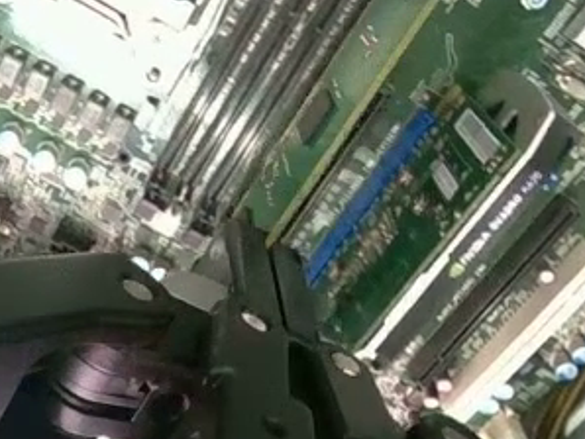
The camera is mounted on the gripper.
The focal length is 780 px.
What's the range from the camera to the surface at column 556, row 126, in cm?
about 21.3 cm
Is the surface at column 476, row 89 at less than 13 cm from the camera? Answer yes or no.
no
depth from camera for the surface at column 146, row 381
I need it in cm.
about 11.6 cm
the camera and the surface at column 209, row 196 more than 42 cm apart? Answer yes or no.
no
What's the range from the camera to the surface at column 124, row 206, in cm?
about 28.8 cm
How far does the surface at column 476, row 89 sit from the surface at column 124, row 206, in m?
about 0.129 m
